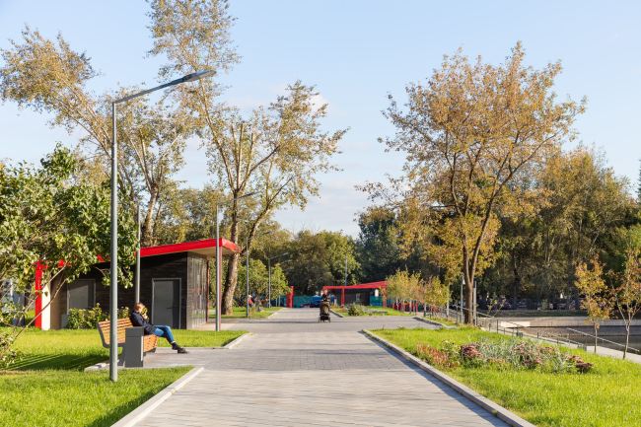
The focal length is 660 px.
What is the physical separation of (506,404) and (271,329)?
789 inches

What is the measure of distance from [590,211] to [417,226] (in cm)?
3325

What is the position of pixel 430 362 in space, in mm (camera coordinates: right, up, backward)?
(2272, -3077, -13586)

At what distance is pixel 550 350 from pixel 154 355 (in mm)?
9087

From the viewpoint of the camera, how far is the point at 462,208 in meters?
28.7

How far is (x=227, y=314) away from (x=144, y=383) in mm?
30063

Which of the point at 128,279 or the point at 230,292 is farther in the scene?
the point at 230,292

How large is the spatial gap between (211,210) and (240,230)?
628 centimetres

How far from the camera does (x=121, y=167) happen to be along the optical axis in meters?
38.6

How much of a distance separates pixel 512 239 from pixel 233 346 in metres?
41.7

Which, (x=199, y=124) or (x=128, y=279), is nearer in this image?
(x=128, y=279)

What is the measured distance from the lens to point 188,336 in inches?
875

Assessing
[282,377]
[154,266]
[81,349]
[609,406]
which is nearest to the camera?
[609,406]

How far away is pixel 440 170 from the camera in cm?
2734

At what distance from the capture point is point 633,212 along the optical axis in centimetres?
5472

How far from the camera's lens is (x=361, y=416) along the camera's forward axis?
26.7 feet

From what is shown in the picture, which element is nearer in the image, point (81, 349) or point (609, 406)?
point (609, 406)

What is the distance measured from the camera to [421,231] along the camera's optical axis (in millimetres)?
27062

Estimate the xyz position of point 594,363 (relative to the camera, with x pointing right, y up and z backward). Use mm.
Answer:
(6010, -3292, -14438)

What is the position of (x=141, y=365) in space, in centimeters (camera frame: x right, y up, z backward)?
(-366, -311, -1346)

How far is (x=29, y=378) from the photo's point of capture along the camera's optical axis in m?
11.6

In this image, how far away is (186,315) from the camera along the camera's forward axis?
1124 inches

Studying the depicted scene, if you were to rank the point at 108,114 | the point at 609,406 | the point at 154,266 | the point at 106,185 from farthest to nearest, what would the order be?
1. the point at 108,114
2. the point at 154,266
3. the point at 106,185
4. the point at 609,406
